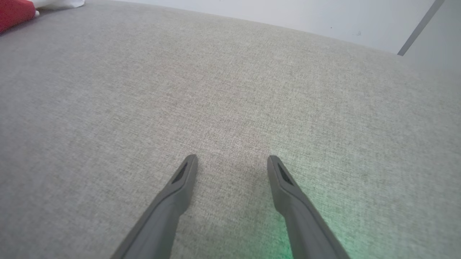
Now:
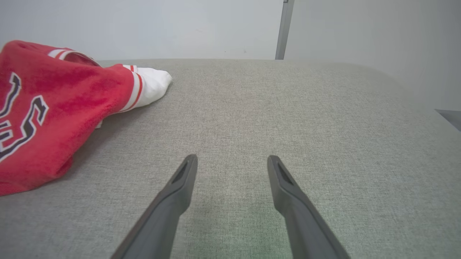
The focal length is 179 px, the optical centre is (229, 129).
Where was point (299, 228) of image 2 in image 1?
on the gripper
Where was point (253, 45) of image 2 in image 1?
[374, 28]
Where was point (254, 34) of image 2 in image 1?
[383, 12]
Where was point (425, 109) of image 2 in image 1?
out of view
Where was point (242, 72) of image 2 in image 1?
[399, 77]
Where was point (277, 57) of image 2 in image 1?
[399, 52]
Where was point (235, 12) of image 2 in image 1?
out of view
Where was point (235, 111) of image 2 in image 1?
[419, 172]
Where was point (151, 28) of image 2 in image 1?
out of view
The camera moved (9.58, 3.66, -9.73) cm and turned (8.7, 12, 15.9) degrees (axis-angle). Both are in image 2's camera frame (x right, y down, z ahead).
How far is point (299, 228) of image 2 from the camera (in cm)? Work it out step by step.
Same point in image 1: it moves with the camera, so can't triangulate
Depth ≈ 6.6 cm
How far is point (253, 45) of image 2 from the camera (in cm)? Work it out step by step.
Same point in image 1: (374, 28)
Lens distortion: too large to triangulate
Depth ≈ 57.5 cm
